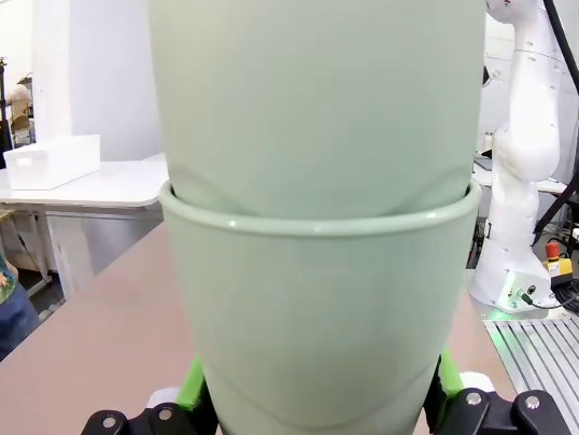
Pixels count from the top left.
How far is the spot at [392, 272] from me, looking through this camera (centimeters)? The spot at [392, 272] sits 7.2 centimeters from the camera.
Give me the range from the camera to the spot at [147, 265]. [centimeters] The spot at [147, 265] has a depth from the camera of 64.7 centimeters.
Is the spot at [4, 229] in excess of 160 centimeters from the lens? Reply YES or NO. YES
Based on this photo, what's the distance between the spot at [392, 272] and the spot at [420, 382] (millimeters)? The vector from the spot at [392, 272] to the spot at [420, 382] has a length of 42 millimeters.
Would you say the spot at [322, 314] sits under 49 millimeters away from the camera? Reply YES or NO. NO
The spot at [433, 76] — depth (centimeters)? Measured from the camera, the spot at [433, 76] is 6.3 centimeters away.
